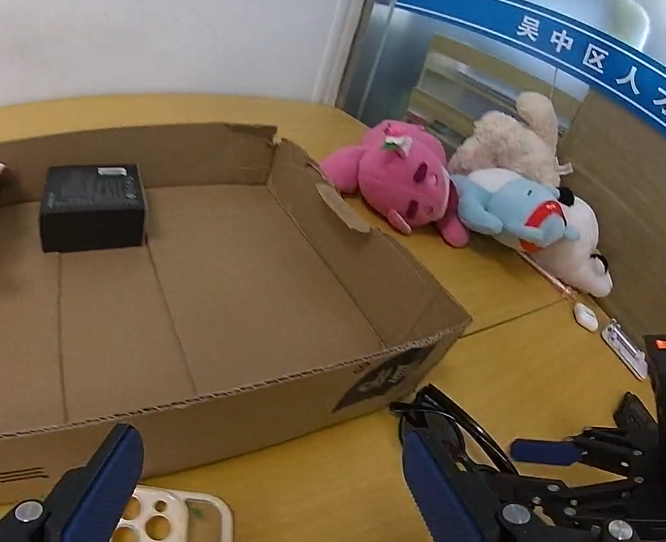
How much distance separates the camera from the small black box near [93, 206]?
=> 0.297 m.
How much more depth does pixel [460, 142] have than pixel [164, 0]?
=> 0.185 m.
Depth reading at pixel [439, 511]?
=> 0.084 m.
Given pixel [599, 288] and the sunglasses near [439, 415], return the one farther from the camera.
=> Pixel [599, 288].
